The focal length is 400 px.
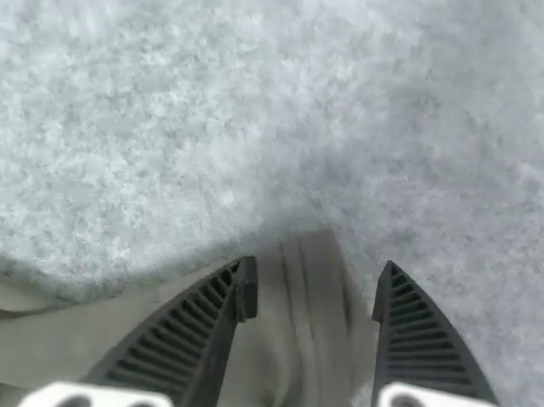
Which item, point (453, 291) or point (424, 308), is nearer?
point (424, 308)

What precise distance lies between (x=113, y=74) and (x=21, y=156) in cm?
4.5

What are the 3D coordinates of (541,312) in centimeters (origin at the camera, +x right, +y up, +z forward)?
(9.6, -3.9, 14.2)

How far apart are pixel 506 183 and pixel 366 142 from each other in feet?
0.168

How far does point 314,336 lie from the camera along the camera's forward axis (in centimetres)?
13.9

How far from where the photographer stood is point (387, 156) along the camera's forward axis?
143 millimetres

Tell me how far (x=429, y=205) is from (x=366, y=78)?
0.165 feet

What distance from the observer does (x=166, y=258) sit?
0.149 meters

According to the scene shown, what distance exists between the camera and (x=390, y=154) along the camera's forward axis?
14.3 centimetres

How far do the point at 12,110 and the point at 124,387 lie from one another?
11.9 cm

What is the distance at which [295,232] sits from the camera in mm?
146

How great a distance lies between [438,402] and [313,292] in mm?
72

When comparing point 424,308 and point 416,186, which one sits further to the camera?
point 416,186

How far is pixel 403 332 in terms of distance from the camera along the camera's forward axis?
96 millimetres

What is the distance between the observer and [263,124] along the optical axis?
0.145 meters

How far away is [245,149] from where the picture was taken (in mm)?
146

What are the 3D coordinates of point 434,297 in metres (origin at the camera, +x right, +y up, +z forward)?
(0.058, -0.034, 0.144)

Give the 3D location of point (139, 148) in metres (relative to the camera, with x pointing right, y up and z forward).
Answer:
(-0.048, 0.020, 0.148)

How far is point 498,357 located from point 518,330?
0.012 meters

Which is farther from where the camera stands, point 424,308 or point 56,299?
point 56,299

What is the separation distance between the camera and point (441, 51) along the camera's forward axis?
0.461 feet
